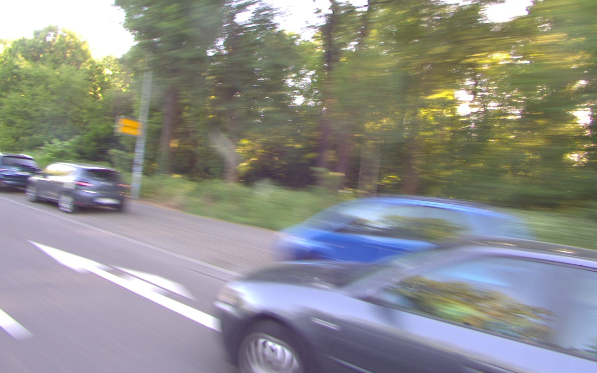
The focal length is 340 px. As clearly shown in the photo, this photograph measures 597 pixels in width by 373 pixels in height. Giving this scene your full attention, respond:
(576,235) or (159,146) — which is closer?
(576,235)

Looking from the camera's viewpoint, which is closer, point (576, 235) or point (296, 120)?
point (576, 235)

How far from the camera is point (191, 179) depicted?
67.0 ft

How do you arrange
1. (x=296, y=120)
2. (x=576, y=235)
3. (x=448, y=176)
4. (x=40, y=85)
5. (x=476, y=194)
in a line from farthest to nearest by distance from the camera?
(x=40, y=85), (x=296, y=120), (x=448, y=176), (x=476, y=194), (x=576, y=235)

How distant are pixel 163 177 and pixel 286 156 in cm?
811

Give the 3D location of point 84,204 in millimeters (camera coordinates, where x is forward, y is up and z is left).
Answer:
(9956, -522, 6243)

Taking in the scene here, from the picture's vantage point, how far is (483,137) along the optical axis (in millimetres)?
12099

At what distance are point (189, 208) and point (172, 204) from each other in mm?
954

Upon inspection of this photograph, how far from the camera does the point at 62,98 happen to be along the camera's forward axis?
27.8m

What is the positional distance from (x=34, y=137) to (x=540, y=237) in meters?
31.2

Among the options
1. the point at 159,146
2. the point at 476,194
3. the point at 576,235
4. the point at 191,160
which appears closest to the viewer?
the point at 576,235

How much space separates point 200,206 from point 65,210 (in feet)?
15.4

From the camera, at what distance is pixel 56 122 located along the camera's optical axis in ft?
91.6

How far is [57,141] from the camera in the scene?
24581 mm

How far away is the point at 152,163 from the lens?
22.6 meters

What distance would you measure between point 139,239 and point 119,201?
3.49 m

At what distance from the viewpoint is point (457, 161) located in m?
13.2

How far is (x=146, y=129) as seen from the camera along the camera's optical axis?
19.1m

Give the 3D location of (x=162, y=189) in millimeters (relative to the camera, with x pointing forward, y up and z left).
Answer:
(15496, -139, 6203)

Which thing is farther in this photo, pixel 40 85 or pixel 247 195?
pixel 40 85

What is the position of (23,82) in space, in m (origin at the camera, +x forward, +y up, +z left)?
(29.05, 8.40, 23.23)

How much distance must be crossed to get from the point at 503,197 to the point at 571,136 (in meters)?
3.98

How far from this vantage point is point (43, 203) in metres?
11.7
